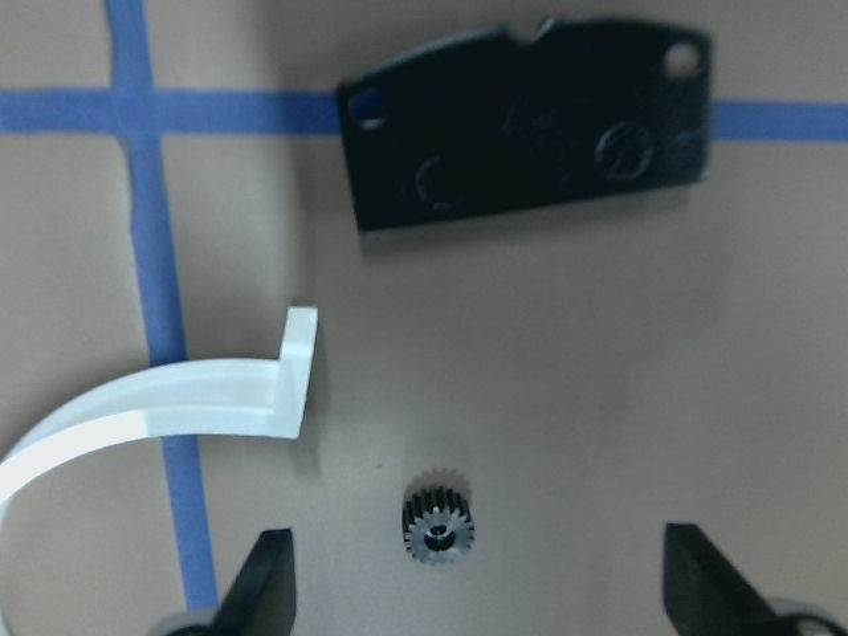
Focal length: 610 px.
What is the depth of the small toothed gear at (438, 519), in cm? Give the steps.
True size ≈ 2.2 cm
Opposite edges: (438, 486), (438, 563)
Apparent size = 563 - 486 = 77 px
Distance = focal length · true size / apparent size = 610 · 2.2 / 77 = 17.4 cm
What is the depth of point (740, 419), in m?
0.193
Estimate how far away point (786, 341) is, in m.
0.185
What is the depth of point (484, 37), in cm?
13.9
